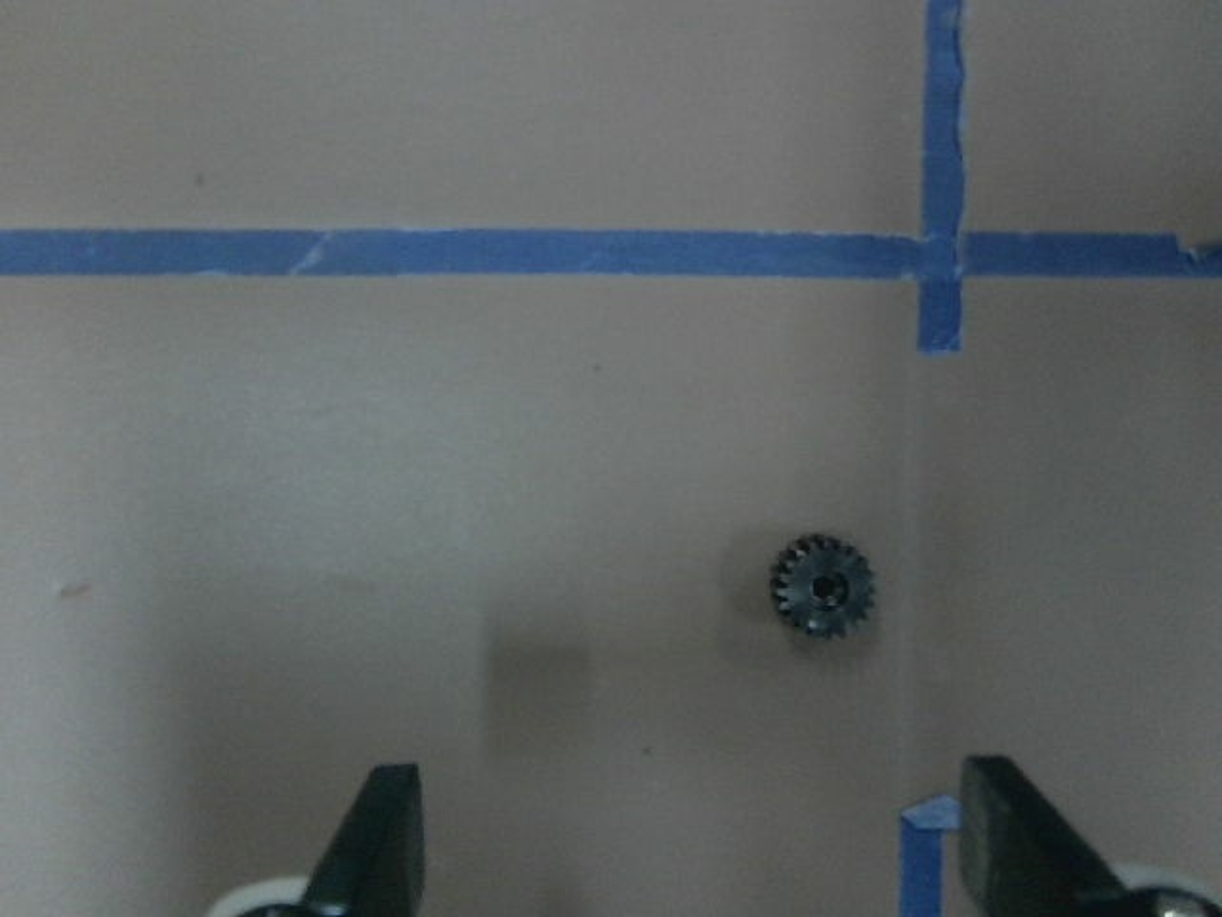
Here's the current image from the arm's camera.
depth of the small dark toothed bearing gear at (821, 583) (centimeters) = 19.6
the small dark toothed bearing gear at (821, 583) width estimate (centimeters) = 2.3
